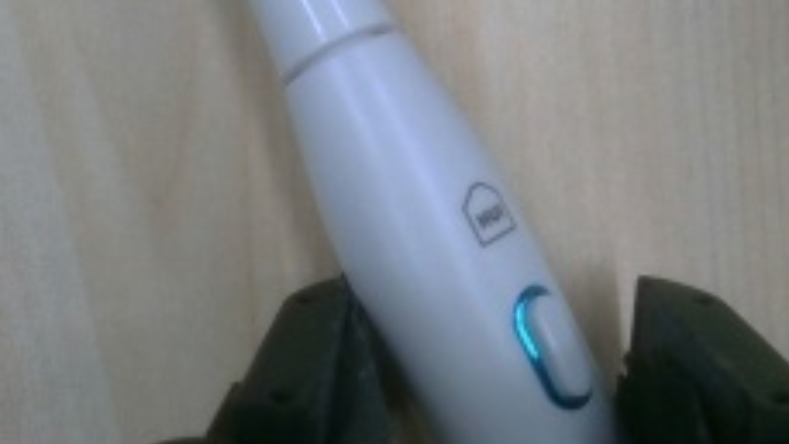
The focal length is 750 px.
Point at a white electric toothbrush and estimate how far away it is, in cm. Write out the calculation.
Location: (449, 277)
Edge pixels: (381, 329), (539, 253)
Apparent span = √((539 − 381)² + (329 − 253)²) = 175 px
Actual span ≈ 2.1 cm
Depth = focal length × actual span ÷ apparent span = 750 × 2.1 ÷ 175 = 9.0 cm
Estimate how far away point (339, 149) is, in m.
0.086
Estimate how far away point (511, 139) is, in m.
0.116
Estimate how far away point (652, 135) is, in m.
0.118
